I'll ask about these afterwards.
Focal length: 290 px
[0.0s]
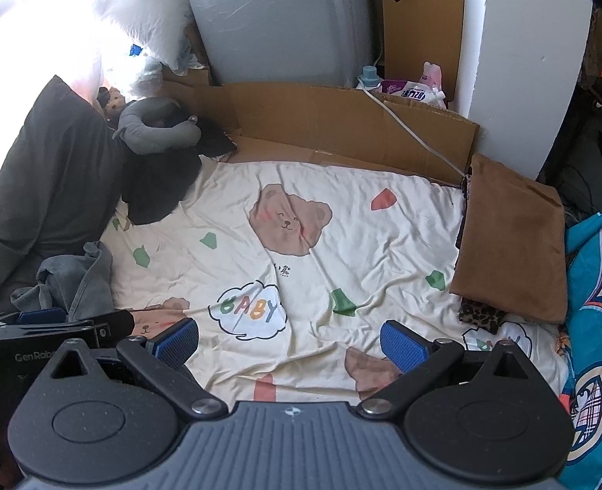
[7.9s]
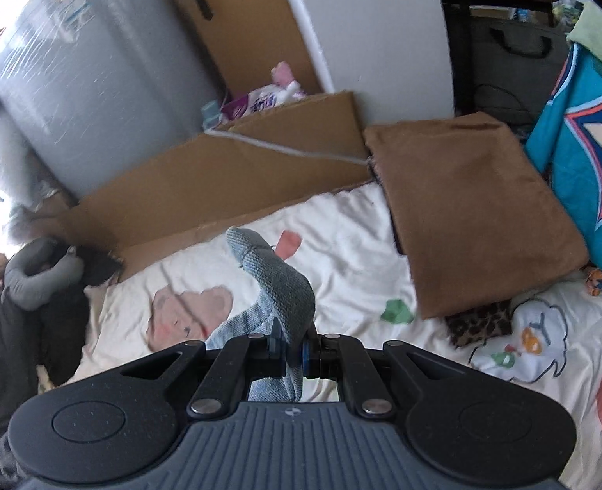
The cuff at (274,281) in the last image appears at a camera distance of 10.0 centimeters.
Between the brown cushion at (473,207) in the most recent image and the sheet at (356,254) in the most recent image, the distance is 20.9 centimeters.
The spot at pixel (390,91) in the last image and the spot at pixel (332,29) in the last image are 15.2 centimeters apart.
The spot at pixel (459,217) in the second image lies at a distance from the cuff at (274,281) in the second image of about 32.3 centimeters.
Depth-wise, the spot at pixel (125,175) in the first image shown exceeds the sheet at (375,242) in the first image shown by 13.9 centimeters.
